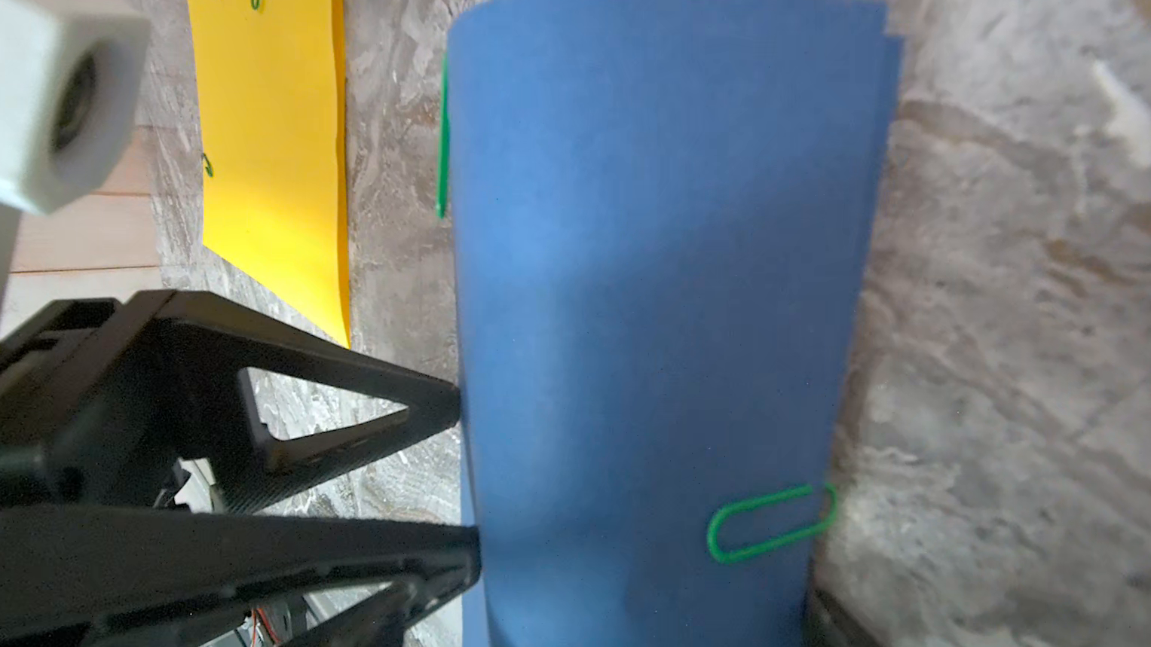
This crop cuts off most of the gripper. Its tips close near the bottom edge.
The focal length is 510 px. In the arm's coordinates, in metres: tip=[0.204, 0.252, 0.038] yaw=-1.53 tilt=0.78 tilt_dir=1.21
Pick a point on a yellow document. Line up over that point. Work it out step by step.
Yellow document: at (269, 126)
Where the gripper would land: (607, 624)
Gap right in the image ≈ -0.238 m
Gap up in the image ≈ 0.114 m
Image right, in the arm's axes = (cos(yaw), sin(yaw)) = (cos(-1.53), sin(-1.53)) = (0.041, -0.999)
Image up, in the arm's axes = (-sin(yaw), cos(yaw)) = (0.999, 0.041)
Move = gap right × image right + gap up × image up = -0.238 × (0.041, -0.999) + 0.114 × (0.999, 0.041) = (0.104, 0.242) m
Target = tip + move = (0.204, 0.252) + (0.104, 0.242) = (0.308, 0.494) m
Length of the move = √(0.104² + 0.242²) = 0.263 m
Lined up to begin with (within 0.02 m)? 0.263 ≥ 0.02, so no
